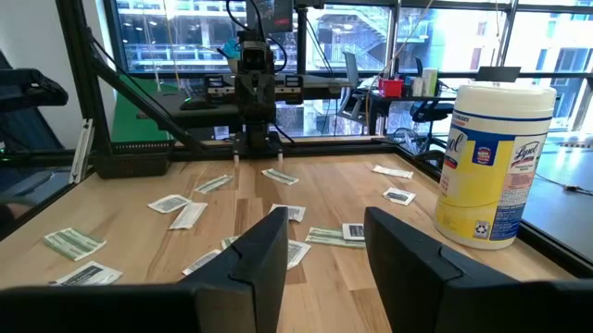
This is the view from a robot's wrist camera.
As for pixel <436, 111> and pixel <283, 228>, the farther away is pixel <436, 111>.
As for pixel <556, 285> and pixel <296, 308>, the farther away is pixel <296, 308>.
As for pixel <15, 62> and pixel <126, 18>, the farther away is pixel <126, 18>.
The depth of pixel <408, 58> is 3.6 m.
